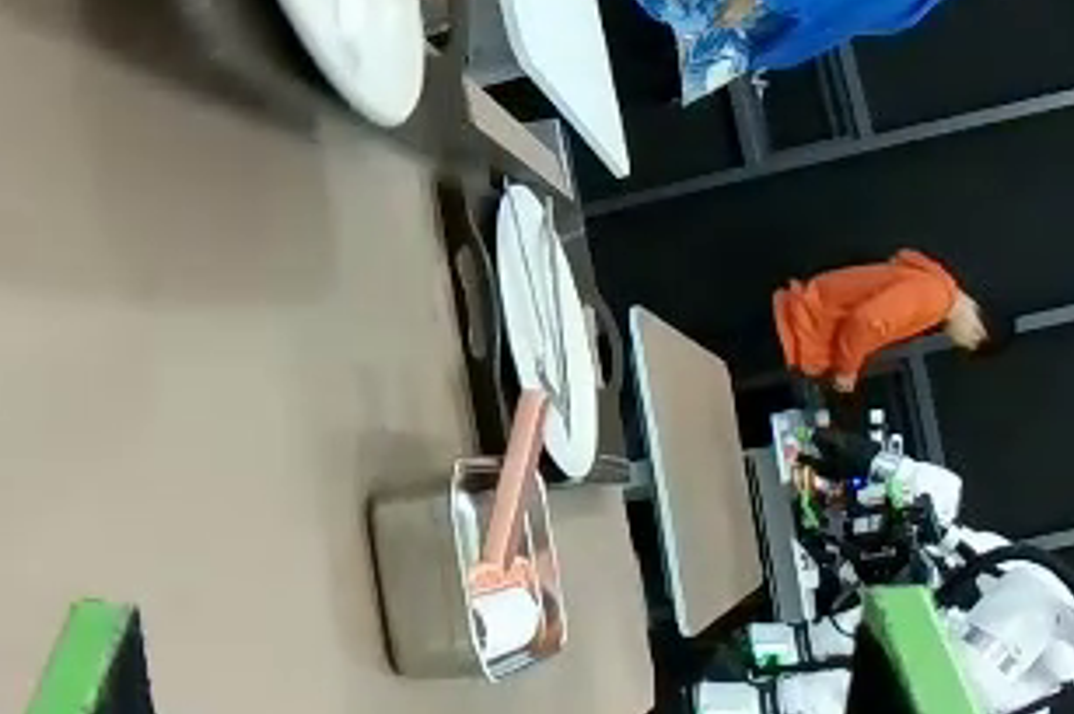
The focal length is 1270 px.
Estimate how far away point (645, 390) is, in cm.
215.3
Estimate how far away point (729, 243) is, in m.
4.00
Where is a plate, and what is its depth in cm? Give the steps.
Pixel: (533, 348)
Edge pixels: (512, 187), (585, 475)
Size in the image = sqrt((585 - 512)^2 + (475 - 187)^2) = 297 px
Physical size ≈ 25.4 cm
Depth = focal length * physical size / size in the image = 1270 * 25.4 / 297 = 108.6 cm
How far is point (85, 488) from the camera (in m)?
0.46
